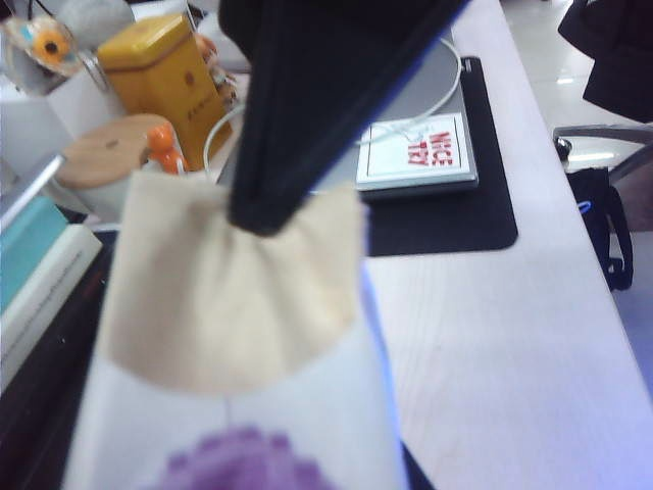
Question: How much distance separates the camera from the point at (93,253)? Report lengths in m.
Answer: 0.338 m.

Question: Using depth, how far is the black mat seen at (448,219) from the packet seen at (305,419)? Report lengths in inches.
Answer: 11.7 in.

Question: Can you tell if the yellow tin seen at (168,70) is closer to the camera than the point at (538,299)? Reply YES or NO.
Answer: NO.

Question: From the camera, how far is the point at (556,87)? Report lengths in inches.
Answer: 76.4 in.

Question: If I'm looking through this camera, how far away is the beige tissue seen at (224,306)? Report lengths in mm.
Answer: 86 mm.

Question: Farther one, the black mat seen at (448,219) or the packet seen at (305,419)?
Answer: The black mat.

